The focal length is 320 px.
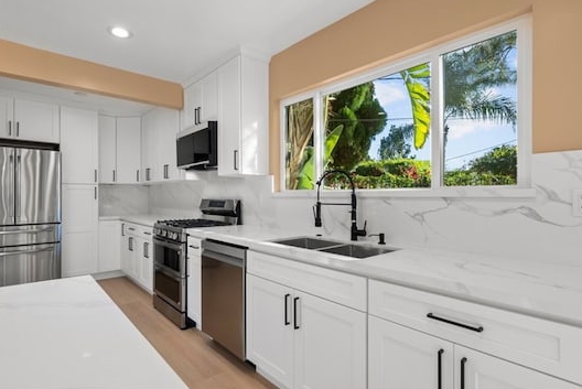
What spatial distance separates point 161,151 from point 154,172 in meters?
0.35

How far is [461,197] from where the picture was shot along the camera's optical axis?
1762mm

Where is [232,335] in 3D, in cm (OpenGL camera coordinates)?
(-44, -104, -231)

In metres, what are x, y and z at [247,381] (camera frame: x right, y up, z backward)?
(-0.30, -1.25, -2.10)

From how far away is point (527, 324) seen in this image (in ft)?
3.42

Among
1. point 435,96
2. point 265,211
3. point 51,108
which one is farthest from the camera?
point 51,108

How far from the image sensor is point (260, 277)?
2056 millimetres

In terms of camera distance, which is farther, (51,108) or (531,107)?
(51,108)

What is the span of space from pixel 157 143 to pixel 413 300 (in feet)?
12.9

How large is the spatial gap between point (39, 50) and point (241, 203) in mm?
2238

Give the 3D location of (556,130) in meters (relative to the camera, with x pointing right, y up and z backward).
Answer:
(1.17, 0.28, -1.50)

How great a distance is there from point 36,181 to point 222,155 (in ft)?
7.55

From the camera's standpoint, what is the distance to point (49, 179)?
356 cm

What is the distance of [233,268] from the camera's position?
2268 mm

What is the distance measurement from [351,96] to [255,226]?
4.76 feet

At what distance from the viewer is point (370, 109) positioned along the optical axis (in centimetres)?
237

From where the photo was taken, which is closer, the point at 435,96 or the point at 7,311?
the point at 7,311

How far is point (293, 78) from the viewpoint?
2756mm

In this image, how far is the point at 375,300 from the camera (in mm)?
1435

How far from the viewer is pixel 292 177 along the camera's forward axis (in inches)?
115

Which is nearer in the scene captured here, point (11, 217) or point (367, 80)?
point (367, 80)

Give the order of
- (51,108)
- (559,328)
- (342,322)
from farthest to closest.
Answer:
(51,108) > (342,322) > (559,328)

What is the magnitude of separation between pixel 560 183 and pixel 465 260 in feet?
1.67
